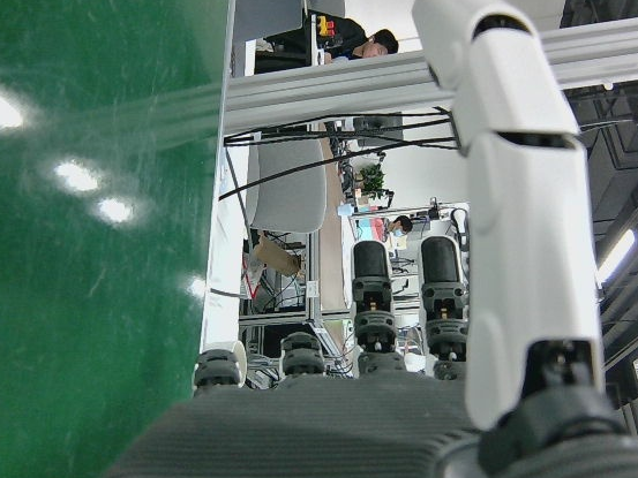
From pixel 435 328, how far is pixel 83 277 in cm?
14.1

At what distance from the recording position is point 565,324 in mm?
87

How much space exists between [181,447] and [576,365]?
71 millimetres

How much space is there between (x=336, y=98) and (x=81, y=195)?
0.393 metres

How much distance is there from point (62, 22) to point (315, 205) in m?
1.614

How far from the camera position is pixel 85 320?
0.206 metres

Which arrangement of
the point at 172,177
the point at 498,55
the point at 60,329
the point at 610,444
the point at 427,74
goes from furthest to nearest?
the point at 427,74
the point at 172,177
the point at 60,329
the point at 498,55
the point at 610,444

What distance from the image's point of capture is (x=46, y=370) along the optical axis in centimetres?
18.0

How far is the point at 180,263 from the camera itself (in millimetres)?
302

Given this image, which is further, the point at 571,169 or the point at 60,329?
the point at 60,329

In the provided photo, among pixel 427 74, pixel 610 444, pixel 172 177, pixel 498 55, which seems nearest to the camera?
pixel 610 444

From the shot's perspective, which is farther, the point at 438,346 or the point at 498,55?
the point at 438,346

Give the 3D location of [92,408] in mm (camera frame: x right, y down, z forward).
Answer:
(-87, 65, 207)

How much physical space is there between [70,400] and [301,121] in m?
0.432

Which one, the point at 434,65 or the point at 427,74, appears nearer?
the point at 434,65

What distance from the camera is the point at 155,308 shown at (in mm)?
266

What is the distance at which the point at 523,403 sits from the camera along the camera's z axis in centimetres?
8.7

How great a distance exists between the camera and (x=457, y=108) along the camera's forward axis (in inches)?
4.22

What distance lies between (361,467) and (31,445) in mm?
129

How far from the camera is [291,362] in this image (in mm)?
209

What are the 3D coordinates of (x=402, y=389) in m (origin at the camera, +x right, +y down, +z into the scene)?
(0.019, 0.035, 0.125)

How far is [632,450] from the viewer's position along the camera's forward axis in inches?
3.07

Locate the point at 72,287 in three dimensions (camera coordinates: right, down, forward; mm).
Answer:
(-91, 18, 198)
